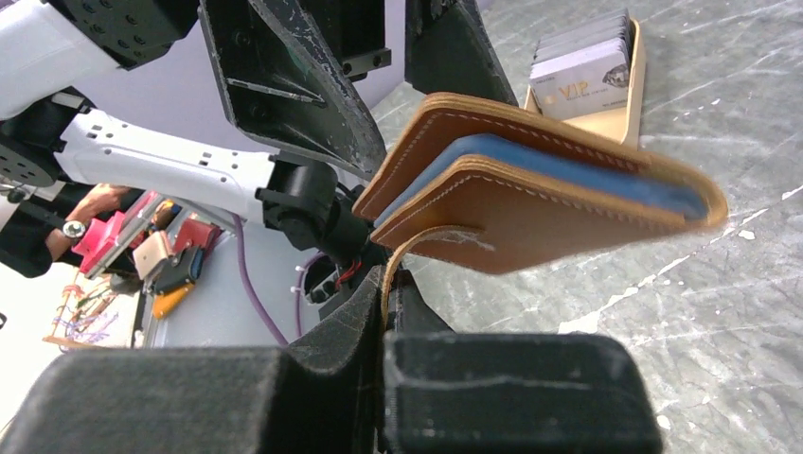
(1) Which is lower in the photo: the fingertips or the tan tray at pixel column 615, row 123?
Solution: the fingertips
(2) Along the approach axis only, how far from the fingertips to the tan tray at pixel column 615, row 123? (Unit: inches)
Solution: 9.6 in
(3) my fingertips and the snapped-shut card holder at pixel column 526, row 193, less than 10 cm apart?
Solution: yes
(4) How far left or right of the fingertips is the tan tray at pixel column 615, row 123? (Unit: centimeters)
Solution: right by 20.1 cm
